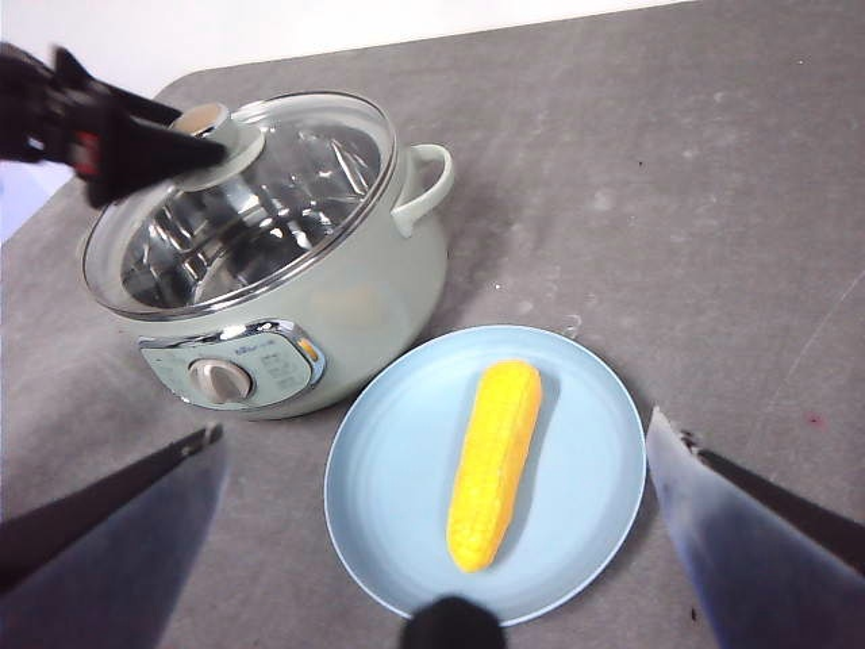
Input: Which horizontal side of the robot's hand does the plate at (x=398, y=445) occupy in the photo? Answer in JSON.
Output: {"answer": "left"}
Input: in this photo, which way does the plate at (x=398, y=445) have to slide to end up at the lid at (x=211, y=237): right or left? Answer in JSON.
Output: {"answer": "left"}
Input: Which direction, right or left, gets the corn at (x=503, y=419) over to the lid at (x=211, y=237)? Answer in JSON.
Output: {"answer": "left"}
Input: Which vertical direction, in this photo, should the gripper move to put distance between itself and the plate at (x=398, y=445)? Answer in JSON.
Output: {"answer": "up"}
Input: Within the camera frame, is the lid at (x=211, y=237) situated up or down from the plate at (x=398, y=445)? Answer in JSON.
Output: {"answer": "up"}
